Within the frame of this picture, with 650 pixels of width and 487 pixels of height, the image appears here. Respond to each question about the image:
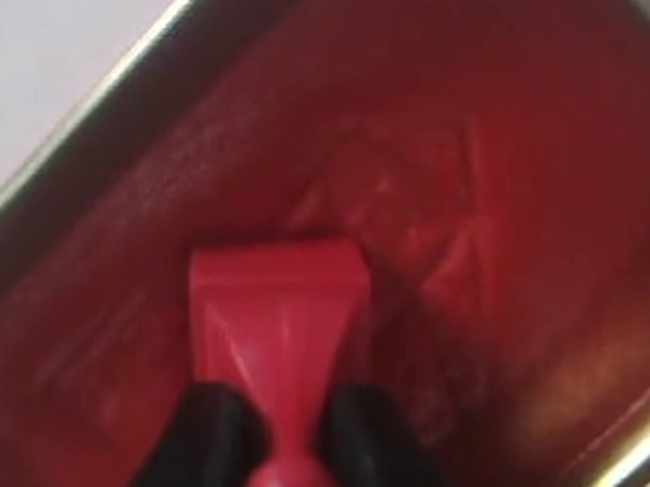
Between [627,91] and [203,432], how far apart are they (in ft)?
0.231

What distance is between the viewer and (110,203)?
136mm

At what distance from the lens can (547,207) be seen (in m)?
0.139

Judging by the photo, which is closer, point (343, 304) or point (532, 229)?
point (343, 304)

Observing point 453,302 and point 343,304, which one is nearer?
point 343,304

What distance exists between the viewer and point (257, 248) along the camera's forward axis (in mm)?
126

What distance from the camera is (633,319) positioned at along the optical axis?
142mm

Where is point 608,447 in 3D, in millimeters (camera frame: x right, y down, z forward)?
(37, 27, 143)

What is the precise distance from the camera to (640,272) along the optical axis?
0.462ft

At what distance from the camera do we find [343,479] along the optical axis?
100mm

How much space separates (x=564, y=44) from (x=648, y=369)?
0.145 ft

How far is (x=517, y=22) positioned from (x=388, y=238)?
32 mm

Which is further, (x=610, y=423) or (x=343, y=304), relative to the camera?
(x=610, y=423)

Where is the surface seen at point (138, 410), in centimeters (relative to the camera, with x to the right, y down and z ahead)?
(-2.5, 2.2, 14.1)

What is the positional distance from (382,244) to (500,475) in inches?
1.40

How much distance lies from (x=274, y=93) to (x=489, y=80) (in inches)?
1.07

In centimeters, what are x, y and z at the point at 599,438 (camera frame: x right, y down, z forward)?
(3.6, 2.6, 14.4)

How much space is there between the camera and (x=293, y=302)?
0.112m

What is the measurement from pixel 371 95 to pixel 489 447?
0.163 feet

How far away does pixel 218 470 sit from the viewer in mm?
97

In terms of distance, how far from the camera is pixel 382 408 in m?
0.111
